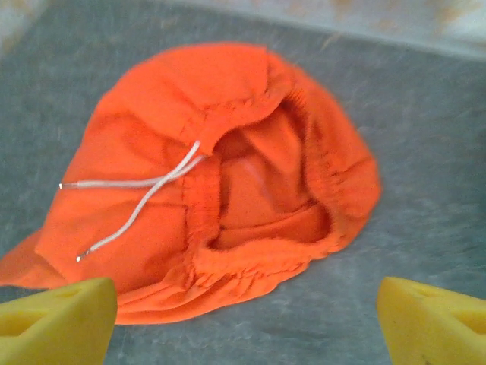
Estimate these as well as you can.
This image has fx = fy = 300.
Operator: How deep is the cloth seen at (x=279, y=189) relative to the fingertips, in the gripper's pointing direction? Use m.
Robot: 0.214 m
Operator: What's the approach-axis offset to the pale drawstring seen at (x=184, y=166) from the fingertips? Use m.
Robot: 0.223 m
Operator: Figure out whether the cloth seen at (x=279, y=189) lies left or right of the hand.
Robot: Right
Operator: In the photo, does the pale drawstring seen at (x=184, y=166) appear to the left of the hand? Answer yes or no.
Robot: Yes
